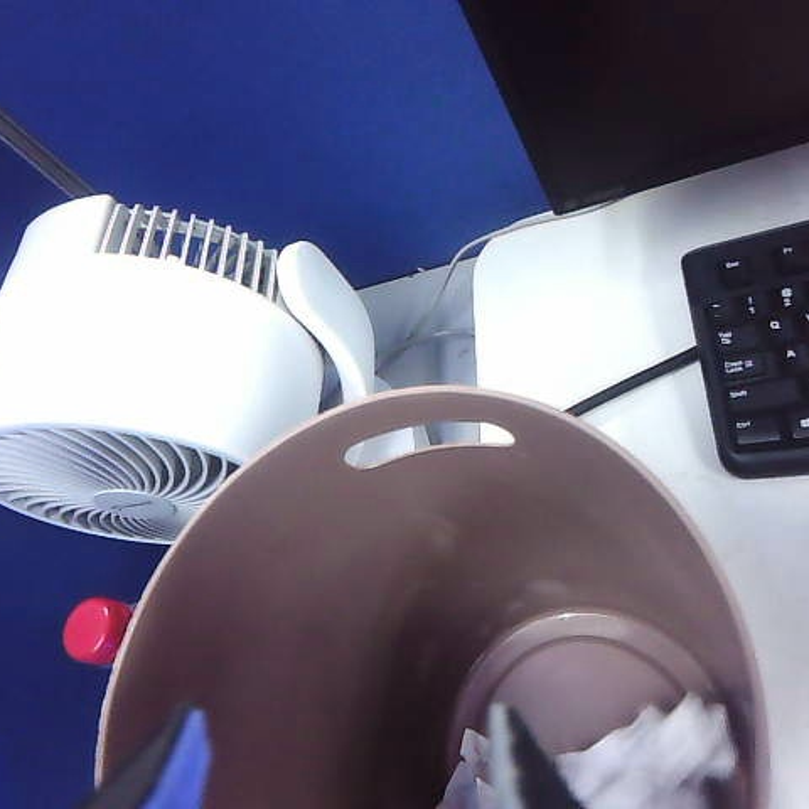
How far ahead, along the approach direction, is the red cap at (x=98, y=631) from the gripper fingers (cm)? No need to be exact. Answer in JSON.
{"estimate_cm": 22}
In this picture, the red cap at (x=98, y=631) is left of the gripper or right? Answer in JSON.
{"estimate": "left"}
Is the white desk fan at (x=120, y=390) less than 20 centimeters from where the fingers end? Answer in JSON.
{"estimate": false}
